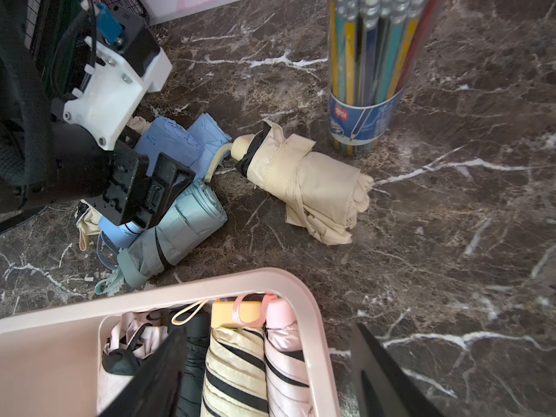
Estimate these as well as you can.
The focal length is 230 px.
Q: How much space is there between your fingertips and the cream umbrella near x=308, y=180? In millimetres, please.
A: 177 mm
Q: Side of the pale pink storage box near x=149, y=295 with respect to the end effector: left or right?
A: left
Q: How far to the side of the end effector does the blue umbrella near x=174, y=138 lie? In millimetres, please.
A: left by 102 mm
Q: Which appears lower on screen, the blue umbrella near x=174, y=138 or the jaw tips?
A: the jaw tips
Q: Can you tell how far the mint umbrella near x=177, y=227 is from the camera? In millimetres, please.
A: 294 mm
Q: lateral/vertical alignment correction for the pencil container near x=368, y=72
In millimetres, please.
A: right by 74 mm, up by 95 mm
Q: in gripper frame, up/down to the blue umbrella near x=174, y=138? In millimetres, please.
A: up by 35 mm
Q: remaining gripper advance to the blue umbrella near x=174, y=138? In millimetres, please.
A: 216 mm
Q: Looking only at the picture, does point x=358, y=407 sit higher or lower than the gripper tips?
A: lower
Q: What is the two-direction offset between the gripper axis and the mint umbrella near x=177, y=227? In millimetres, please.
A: left by 106 mm, down by 63 mm
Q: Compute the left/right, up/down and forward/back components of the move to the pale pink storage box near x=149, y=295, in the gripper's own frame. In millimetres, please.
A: left by 81 mm, down by 38 mm, forward by 61 mm
